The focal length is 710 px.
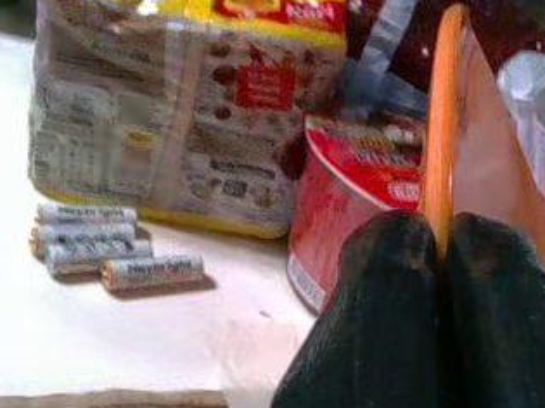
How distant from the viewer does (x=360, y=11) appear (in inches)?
15.45

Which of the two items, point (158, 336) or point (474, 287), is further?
point (158, 336)

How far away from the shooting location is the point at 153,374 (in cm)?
29.8

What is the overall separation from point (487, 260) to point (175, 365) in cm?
24.8

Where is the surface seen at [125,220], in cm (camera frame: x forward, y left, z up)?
(36.1, 7.1, -0.8)

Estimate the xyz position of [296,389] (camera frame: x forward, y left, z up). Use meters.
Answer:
(0.068, -0.002, -0.018)

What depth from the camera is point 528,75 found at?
13.78 inches

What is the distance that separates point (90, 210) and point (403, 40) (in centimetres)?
18.9

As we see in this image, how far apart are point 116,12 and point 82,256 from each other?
0.110 metres

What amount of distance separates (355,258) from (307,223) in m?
0.264

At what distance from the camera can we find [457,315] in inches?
2.90

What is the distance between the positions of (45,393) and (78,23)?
15.8 centimetres

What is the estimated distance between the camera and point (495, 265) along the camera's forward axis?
0.074 meters

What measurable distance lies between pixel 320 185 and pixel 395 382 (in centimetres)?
26.7

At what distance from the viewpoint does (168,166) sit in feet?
1.197

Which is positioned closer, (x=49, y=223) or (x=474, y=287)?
(x=474, y=287)

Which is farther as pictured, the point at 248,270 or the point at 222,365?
the point at 248,270

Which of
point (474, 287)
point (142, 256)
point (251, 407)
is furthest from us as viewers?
point (142, 256)

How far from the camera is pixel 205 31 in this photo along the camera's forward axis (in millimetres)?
329

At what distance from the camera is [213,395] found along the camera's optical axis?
29.5 cm

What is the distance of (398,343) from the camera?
6.6 centimetres

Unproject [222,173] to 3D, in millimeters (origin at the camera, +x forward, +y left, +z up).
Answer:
(368, 24, 15)

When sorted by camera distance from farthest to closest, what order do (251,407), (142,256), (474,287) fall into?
(142,256)
(251,407)
(474,287)
